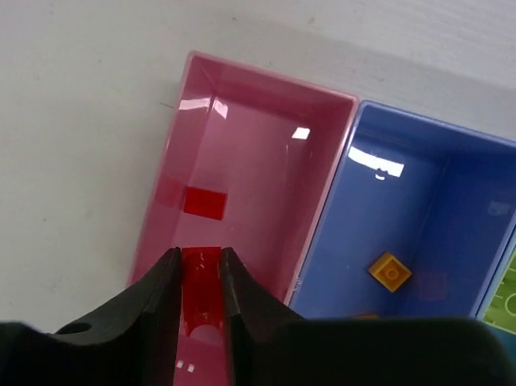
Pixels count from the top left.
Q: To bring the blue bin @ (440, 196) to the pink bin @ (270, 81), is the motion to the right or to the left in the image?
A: Left
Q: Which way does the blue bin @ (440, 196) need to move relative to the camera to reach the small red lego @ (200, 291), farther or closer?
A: Closer
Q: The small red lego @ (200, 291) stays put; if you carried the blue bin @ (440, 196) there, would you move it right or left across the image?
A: Left
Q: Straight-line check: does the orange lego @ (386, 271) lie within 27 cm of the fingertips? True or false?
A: True
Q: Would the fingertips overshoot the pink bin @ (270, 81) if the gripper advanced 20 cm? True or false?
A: True
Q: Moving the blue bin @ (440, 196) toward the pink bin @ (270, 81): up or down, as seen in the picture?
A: Up
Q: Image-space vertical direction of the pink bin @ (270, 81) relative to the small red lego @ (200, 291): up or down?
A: Up
